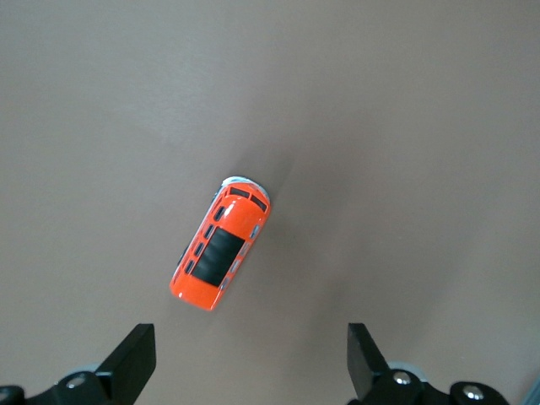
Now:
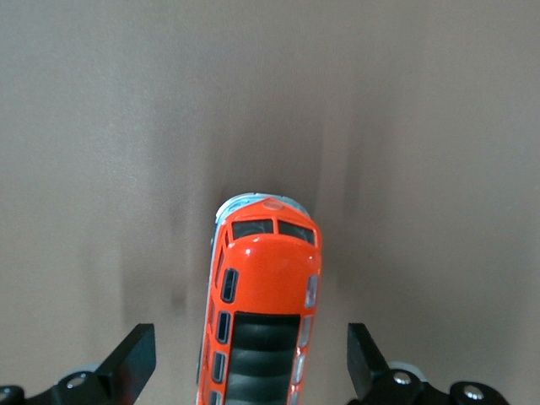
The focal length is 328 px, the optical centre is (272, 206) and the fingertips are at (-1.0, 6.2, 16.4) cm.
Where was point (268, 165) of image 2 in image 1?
[259, 167]
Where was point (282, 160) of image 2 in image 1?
[267, 167]
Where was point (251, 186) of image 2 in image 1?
[246, 174]
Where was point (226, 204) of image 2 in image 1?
[230, 178]
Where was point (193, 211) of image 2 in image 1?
[211, 175]
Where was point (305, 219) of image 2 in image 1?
[265, 200]
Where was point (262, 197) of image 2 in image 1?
[249, 182]
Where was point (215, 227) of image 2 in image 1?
[221, 186]
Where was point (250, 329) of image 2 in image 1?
[221, 236]
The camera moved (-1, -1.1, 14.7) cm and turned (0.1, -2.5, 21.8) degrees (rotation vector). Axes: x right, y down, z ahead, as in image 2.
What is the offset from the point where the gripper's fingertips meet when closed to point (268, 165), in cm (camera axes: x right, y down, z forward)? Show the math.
Same point in image 1: (259, 167)
Lens distortion: small
Without the rotation = (259, 167) rotated by (-0.1, 2.5, -21.8) degrees = (260, 173)
Parallax in x = 260 − 268 = -8 px, too small to triangulate
Depth by eye ≈ 17.4 cm
Right of the camera = (x − centre x) × depth / focal length = (268 − 272) × 17.4 / 328 = -0.2 cm
Down from the camera = (y − centre y) × depth / focal length = (165 − 206) × 17.4 / 328 = -2.2 cm
Offset = (right, down, depth) − fingertips = (-0.2, -2.2, 17.4) − (-1.0, 6.2, 16.4) = (0.8, -8.4, 1.0) cm
Between the fingers? no
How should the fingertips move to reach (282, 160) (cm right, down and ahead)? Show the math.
Same point in image 1: (267, 167)
Lens distortion: small
Without the rotation = (267, 167) rotated by (-0.1, 2.5, -21.8) degrees = (267, 170)
Parallax in x = 267 − 282 = -15 px
Pixels from centre = 267 − 272 = -5 px
Depth = (focal length × move right − pixels from centre × move ahead) / parallax = (328 × (-1) − (-5) × 14.7) / (-15) = (-328 − (-73.5)) / (-15) = -254.5 / (-15) = 17.0 cm
Right of the camera = (x − centre x) × depth / focal length = (282 − 272) × 17.0 / 328 = 0.5 cm
Down from the camera = (y − centre y) × depth / focal length = (160 − 206) × 17.0 / 328 = -2.4 cm
Offset = (right, down, depth) − fingertips = (0.5, -2.4, 17.0) − (-1.0, 6.2, 16.4) = (1.5, -8.6, 0.6) cm
Between the fingers? no
